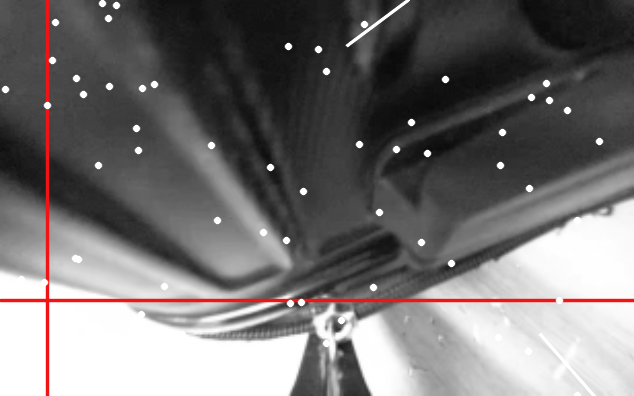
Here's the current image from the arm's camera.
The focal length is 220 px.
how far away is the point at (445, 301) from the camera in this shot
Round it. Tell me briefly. 16 cm.
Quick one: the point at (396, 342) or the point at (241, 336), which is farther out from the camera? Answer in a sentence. The more distant is the point at (396, 342).
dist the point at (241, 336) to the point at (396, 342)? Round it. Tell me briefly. 11 cm or so.
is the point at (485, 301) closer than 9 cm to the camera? no
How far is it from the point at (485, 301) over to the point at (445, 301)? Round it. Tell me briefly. Around 3 cm.
